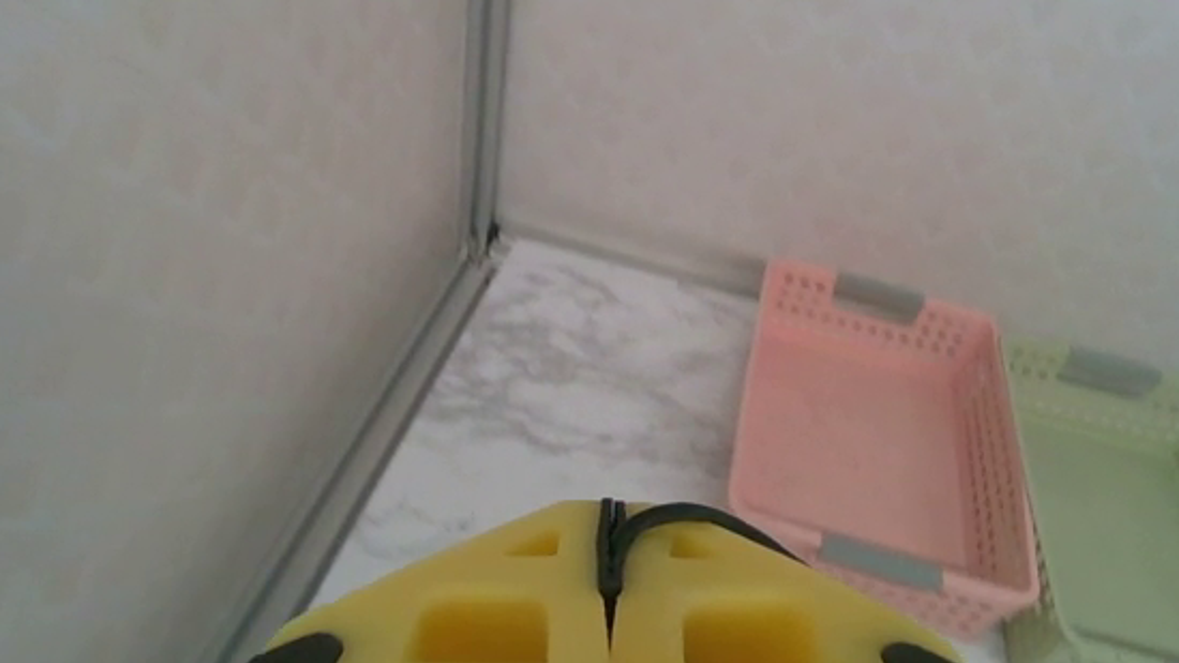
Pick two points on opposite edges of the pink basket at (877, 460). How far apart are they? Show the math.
True size ~ 21.9 cm
Edges: (740, 423), (1024, 477)
Size in pixels = sqrt((1024 - 740)**2 + (477 - 423)**2) = 289 px
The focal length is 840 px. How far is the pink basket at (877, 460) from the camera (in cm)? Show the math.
Distance from the camera = focal length * true size / size in pixels = 840 * 21.9 / 289 = 63.7 cm
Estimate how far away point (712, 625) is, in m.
0.072
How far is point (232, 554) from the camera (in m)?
0.556
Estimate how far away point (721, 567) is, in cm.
7.6
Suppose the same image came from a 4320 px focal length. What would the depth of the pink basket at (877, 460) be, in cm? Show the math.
Distance from the camera = focal length * true size / size in pixels = 4320 * 21.9 / 289 = 327.4 cm
